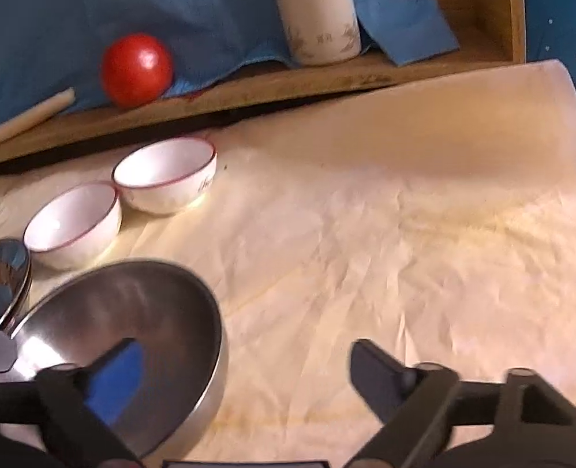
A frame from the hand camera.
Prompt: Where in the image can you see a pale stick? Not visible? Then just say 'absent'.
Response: x=4, y=131

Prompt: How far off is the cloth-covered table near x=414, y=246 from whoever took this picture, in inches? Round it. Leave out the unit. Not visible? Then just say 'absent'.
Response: 10

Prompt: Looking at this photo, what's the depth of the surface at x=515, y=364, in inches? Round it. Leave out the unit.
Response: 7

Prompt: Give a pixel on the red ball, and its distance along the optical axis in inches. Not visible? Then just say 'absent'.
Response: x=137, y=70, 13 inches

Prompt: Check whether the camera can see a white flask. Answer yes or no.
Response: yes

